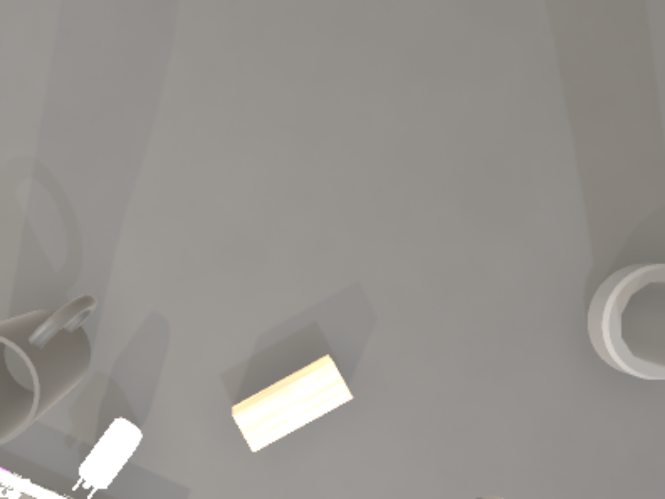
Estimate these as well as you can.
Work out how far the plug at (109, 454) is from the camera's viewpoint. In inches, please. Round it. 14 inches
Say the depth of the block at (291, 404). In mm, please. 389 millimetres
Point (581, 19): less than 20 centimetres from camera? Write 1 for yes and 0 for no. 0
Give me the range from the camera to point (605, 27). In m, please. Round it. 0.45 metres
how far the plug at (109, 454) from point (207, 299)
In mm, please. 133 millimetres
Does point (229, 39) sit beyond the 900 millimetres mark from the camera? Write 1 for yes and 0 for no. 0
